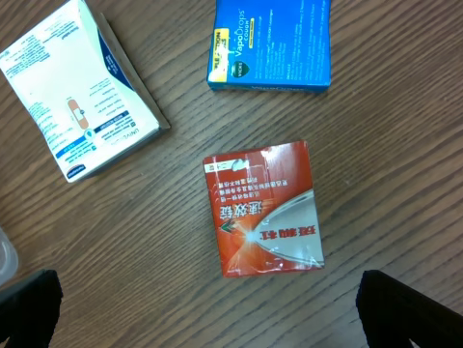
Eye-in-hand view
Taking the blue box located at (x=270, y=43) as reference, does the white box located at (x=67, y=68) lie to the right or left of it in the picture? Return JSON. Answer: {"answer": "left"}
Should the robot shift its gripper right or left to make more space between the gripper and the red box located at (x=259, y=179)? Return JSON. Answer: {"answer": "left"}
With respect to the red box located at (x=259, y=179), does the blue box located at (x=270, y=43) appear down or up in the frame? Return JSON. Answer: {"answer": "up"}
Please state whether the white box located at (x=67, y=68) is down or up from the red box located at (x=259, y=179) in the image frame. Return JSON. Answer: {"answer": "up"}
